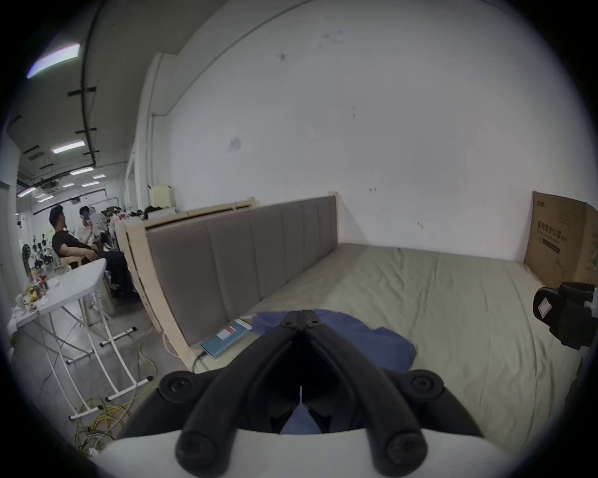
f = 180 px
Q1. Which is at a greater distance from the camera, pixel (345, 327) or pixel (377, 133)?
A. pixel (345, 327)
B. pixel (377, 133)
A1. B

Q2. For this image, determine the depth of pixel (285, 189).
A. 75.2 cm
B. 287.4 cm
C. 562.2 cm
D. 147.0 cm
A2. D

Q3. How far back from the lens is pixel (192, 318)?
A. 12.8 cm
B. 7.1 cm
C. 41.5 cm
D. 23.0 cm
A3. C

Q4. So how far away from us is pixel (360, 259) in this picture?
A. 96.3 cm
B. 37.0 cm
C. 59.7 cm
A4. A

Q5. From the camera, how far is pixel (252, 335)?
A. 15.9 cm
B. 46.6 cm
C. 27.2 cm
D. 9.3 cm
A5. B

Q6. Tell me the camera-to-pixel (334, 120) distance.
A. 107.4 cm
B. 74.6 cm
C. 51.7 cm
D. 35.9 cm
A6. A

